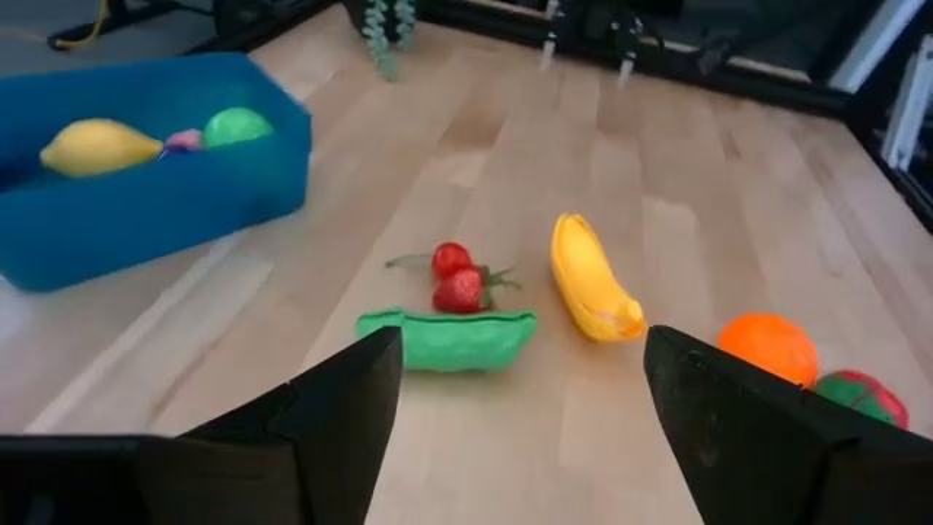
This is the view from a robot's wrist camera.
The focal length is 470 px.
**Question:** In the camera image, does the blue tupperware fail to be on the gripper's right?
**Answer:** Yes

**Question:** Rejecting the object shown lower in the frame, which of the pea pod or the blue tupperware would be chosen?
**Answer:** The blue tupperware

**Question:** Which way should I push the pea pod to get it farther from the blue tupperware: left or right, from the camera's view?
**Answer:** Right

